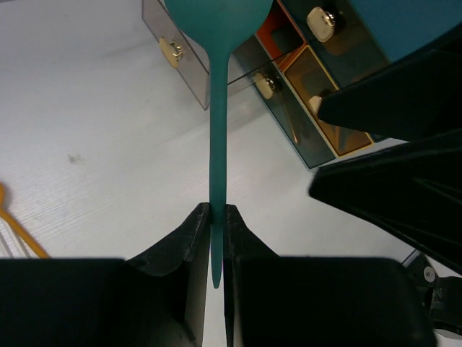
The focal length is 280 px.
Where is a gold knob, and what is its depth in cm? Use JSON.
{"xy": [172, 50], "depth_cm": 34.2}
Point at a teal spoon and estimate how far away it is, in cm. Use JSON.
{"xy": [218, 144], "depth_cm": 12.6}
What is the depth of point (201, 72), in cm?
34.3
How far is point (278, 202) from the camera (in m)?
0.48
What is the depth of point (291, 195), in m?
0.49
